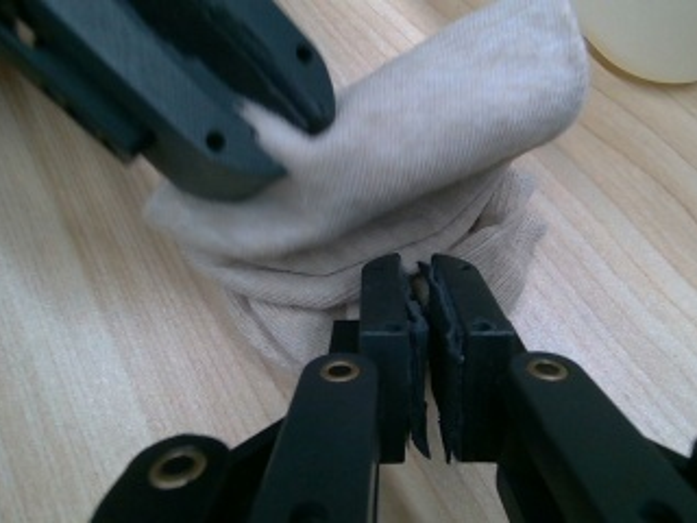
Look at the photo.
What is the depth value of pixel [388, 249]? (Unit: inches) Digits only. 3.7
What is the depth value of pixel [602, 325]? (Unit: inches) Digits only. 4.5
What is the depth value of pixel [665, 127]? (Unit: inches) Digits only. 5.4
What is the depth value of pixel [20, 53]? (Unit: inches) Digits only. 2.7
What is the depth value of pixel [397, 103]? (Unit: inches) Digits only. 3.1
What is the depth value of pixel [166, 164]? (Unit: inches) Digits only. 3.1
